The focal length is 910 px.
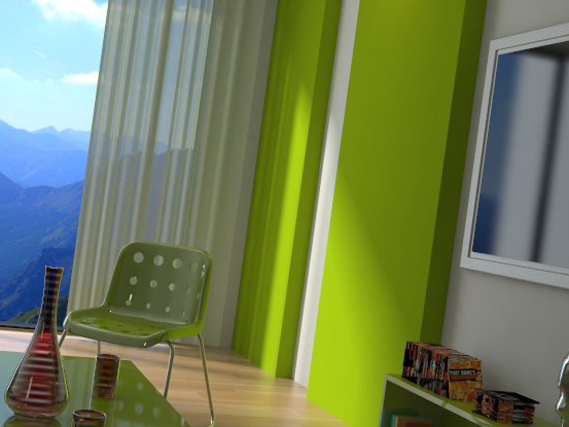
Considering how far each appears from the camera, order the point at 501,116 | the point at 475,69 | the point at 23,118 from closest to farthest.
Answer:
the point at 501,116
the point at 475,69
the point at 23,118

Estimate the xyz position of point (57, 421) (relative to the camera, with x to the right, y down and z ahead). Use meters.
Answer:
(-0.60, 0.55, 2.38)

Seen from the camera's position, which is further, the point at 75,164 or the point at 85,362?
the point at 75,164

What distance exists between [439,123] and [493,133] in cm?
32

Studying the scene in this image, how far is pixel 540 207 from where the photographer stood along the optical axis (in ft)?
10.9

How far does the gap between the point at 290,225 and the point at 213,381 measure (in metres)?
1.04

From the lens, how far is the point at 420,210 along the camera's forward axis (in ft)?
13.1

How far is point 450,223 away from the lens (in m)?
3.87

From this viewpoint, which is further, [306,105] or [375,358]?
[306,105]

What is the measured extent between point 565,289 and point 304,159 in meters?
2.41

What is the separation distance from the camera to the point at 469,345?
368cm

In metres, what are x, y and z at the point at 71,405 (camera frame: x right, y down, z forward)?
(-0.60, 0.54, 2.56)

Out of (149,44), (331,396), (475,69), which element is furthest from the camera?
(149,44)

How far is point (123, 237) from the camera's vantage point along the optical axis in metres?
5.78

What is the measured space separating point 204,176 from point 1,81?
257 inches

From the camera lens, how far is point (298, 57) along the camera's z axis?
5.65 m

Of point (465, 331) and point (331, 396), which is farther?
point (331, 396)

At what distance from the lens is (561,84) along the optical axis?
3.28 meters

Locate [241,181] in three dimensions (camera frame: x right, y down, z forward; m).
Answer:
(-0.29, -0.22, 6.15)

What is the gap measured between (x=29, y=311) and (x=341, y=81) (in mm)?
7644

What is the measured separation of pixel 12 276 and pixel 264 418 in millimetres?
8086

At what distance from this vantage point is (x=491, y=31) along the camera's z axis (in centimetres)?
382

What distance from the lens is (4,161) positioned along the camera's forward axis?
37.8 feet
